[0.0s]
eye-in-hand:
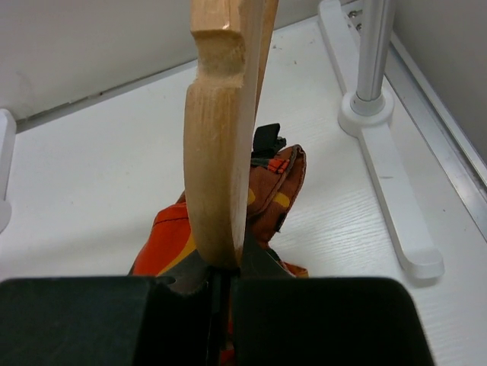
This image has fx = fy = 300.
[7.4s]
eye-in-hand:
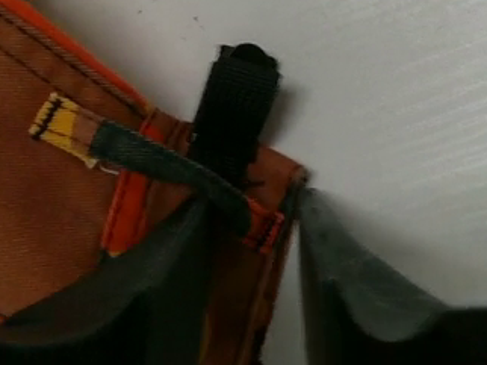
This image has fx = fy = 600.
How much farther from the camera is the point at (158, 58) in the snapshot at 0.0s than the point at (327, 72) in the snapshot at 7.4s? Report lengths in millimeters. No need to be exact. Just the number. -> 322
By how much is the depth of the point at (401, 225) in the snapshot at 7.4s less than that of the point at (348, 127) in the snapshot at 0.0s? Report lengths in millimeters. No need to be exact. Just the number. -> 193
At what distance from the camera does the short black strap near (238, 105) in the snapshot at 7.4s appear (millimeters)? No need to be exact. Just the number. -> 136
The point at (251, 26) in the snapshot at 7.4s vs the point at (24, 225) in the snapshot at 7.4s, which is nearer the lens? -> point at (24, 225) in the snapshot at 7.4s
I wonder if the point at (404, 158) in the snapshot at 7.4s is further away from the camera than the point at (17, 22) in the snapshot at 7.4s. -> Yes
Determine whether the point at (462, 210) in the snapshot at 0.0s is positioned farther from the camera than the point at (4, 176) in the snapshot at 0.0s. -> No
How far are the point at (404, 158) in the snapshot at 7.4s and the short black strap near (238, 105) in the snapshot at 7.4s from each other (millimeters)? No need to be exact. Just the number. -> 43
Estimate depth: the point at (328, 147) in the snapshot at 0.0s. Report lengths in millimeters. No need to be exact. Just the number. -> 346
